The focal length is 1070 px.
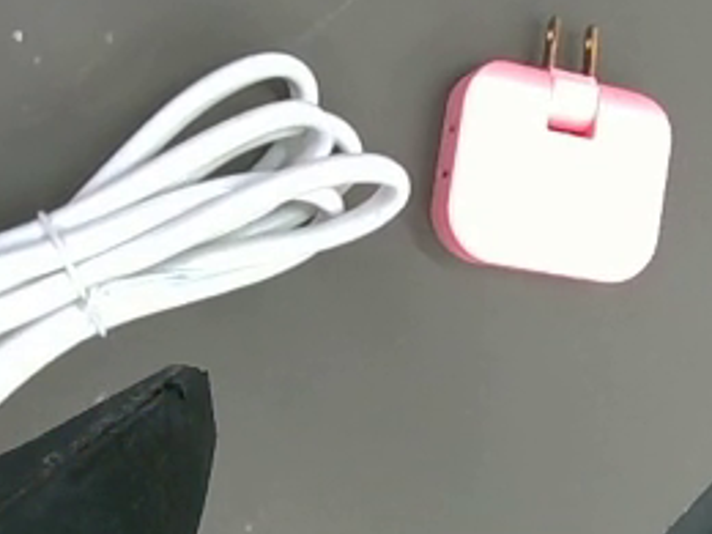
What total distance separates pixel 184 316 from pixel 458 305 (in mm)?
75

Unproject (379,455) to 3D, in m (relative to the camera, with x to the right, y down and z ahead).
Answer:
(0.007, 0.053, 0.301)

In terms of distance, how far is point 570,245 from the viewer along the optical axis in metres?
0.294

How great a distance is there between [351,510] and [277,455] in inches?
1.03

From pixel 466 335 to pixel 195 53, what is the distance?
107mm

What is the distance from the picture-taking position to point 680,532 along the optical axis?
0.330 meters

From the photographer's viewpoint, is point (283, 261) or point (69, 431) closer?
point (69, 431)

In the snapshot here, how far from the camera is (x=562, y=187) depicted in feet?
0.964

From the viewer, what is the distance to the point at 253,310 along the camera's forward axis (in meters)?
0.292

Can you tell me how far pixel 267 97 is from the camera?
29.0 cm

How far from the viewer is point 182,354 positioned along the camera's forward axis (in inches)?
11.33

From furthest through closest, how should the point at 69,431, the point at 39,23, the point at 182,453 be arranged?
the point at 39,23, the point at 182,453, the point at 69,431

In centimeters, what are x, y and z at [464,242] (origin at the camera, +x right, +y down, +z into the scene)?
(3.0, -0.7, 28.8)

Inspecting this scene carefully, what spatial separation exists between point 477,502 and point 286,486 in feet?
0.183

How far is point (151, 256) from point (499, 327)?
10.5 cm

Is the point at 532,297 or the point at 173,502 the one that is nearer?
the point at 173,502

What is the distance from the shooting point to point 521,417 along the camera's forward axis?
0.311m

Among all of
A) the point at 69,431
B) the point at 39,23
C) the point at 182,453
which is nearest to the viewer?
the point at 69,431

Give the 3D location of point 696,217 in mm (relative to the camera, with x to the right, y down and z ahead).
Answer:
(106, -15, 322)

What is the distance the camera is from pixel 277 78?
29.0 centimetres

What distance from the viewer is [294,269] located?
294mm

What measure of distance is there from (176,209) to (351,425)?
0.081 metres
